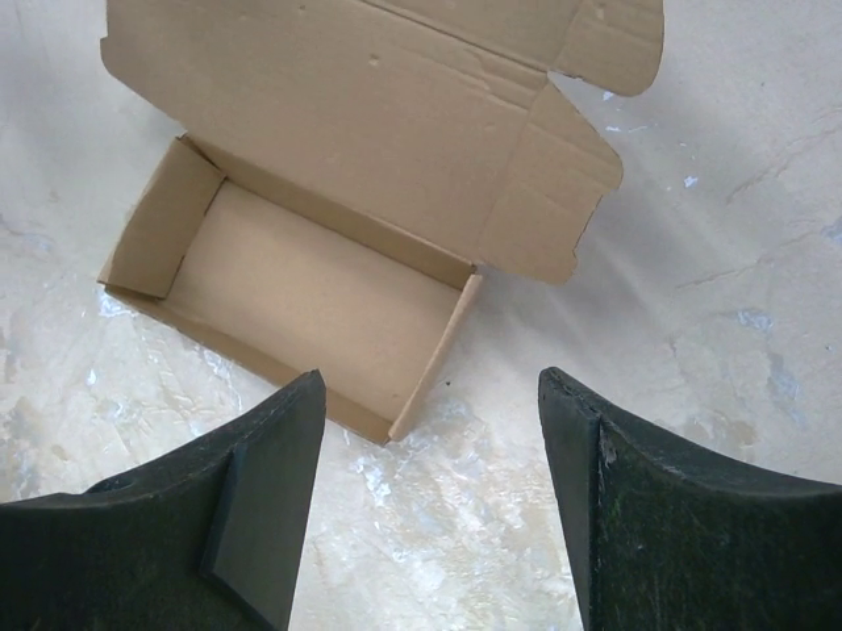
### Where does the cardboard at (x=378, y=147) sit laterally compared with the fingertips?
Left by 2 centimeters.

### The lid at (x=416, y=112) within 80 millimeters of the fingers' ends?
Nope.

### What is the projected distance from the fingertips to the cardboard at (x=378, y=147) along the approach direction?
13 centimeters.

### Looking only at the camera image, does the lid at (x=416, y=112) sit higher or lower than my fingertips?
Higher.

